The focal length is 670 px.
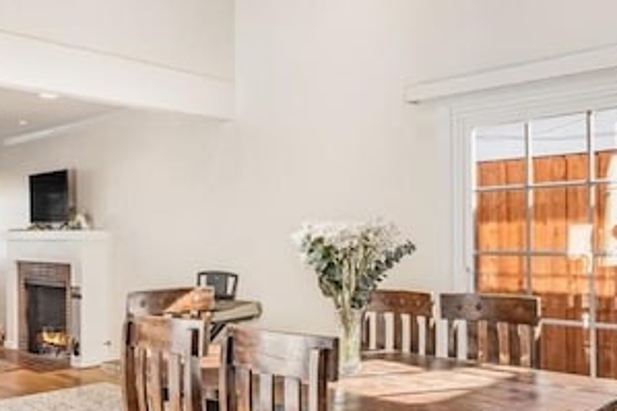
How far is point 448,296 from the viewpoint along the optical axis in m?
3.01

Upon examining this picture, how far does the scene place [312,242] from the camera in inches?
98.7

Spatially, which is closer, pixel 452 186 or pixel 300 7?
pixel 452 186

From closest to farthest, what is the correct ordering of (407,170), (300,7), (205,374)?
(205,374), (407,170), (300,7)

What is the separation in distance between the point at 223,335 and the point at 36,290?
6.06m

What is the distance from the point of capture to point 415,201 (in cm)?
420

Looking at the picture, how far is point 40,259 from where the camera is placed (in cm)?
716

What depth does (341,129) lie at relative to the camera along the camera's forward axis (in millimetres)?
4734

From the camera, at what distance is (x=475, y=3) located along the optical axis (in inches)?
154

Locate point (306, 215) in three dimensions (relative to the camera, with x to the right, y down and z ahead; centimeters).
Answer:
(0, 8, 499)

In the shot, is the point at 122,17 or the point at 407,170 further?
the point at 122,17

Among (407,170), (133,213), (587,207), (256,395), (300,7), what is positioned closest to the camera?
(256,395)

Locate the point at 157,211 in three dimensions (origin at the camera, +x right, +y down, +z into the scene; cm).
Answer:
(-141, 7, 645)

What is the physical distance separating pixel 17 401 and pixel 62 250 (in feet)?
6.30

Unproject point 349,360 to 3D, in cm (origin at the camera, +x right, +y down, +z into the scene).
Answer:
(17, 61, 262)

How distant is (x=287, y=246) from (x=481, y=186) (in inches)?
68.6

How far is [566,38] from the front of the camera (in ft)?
11.4

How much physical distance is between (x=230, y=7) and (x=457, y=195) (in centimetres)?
279

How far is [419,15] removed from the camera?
424 cm

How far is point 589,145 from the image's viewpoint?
3451 mm

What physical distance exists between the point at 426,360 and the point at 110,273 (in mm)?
4720

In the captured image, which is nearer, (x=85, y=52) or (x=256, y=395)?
(x=256, y=395)

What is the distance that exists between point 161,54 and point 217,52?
1.63 ft
